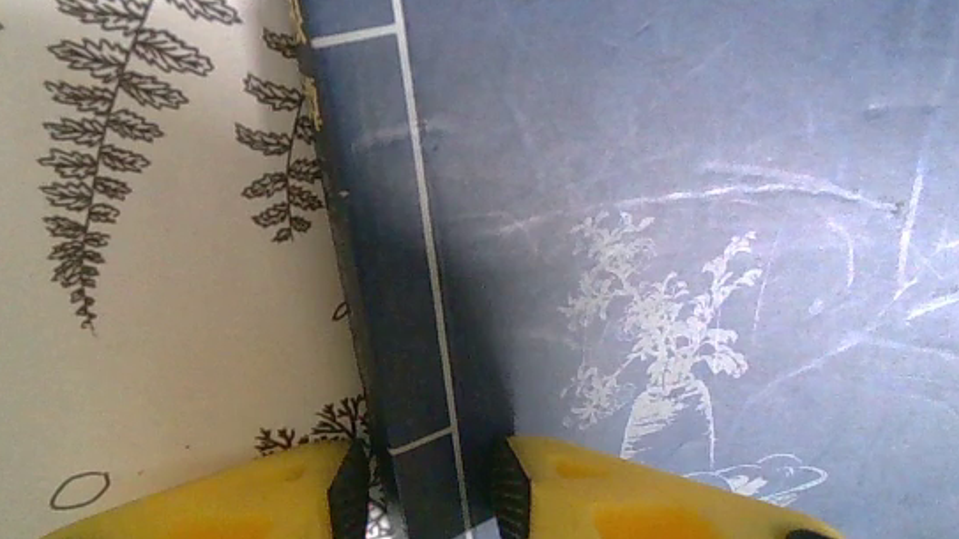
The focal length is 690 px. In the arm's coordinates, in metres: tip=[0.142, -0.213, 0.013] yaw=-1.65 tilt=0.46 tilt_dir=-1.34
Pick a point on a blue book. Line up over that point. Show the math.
Blue book: pixel (640, 43)
Spot straight below the gripper: (434, 463)
Error right in the picture ≈ 0.027 m
Error up in the picture ≈ 0.054 m
Picture right, in the arm's axes = (cos(yaw), sin(yaw)) = (cos(-1.65), sin(-1.65)) = (-0.079, -0.997)
Picture up, in the arm's axes = (-sin(yaw), cos(yaw)) = (0.997, -0.079)
Move = error right · picture right + error up · picture up = 0.027 · (-0.079, -0.997) + 0.054 · (0.997, -0.079) = (0.052, -0.031) m
New position = tip + move = (0.142, -0.213) + (0.052, -0.031) = (0.194, -0.244) m
Distance to move = √(0.052² + (-0.031)²) = 0.061 m
Lined up before moving (within 0.02 m)? 0.061 ≥ 0.02, so no
